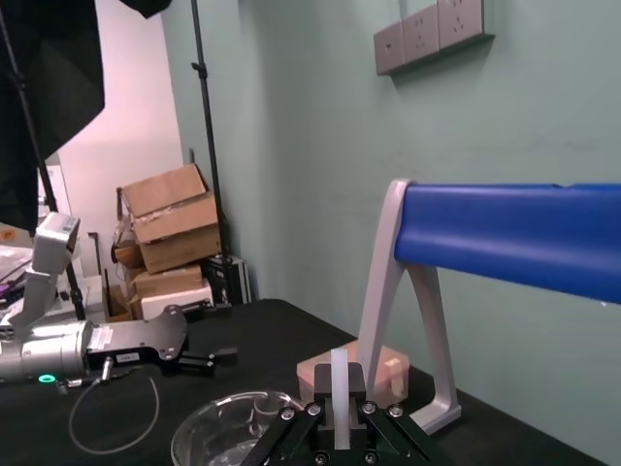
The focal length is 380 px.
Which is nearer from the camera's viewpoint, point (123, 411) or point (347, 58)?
point (123, 411)

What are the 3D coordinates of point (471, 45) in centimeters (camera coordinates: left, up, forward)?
(-28.1, 34.8, 67.9)

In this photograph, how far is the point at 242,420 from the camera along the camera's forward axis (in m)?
0.310

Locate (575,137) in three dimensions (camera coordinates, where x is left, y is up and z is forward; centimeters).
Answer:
(-39.2, 15.3, 56.8)

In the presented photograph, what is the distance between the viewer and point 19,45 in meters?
1.058

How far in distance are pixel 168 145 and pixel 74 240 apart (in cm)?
244.8

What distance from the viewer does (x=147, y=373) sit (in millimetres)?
591

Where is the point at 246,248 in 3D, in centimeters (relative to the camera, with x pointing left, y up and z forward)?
(32.3, -4.2, 183.4)

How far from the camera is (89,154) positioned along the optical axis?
236.2 cm

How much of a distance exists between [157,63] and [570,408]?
2.757 meters

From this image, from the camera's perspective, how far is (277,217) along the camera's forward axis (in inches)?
58.75

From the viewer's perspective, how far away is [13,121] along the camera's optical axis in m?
1.063

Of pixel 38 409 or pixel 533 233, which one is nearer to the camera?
pixel 533 233

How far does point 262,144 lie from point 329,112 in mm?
476

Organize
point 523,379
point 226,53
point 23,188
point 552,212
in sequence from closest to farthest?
1. point 552,212
2. point 523,379
3. point 23,188
4. point 226,53

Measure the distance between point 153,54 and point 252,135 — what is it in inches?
56.43

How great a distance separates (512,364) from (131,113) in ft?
8.361

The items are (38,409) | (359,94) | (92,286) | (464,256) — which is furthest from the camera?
(92,286)

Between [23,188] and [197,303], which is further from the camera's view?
[23,188]

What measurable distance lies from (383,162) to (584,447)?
0.676 meters

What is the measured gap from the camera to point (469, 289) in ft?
2.575

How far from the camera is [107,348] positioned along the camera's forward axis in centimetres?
38.8

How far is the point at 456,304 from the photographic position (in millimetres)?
818
